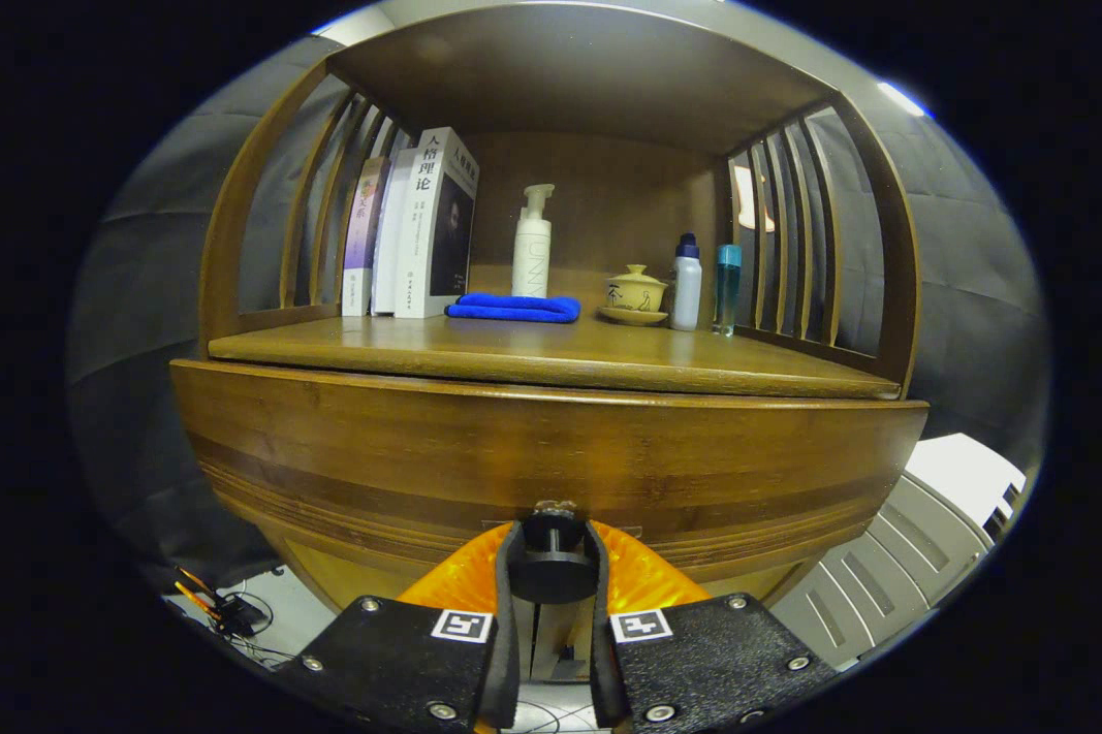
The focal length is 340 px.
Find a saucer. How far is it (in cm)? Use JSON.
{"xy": [628, 316], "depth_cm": 37.3}
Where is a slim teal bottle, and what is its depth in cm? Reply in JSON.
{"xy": [729, 251], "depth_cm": 36.7}
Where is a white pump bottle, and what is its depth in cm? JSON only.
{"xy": [531, 228], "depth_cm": 35.4}
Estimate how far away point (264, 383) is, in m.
0.13
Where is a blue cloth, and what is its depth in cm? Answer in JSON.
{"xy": [476, 306], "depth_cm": 34.1}
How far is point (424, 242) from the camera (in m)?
0.30
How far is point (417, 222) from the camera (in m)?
0.29
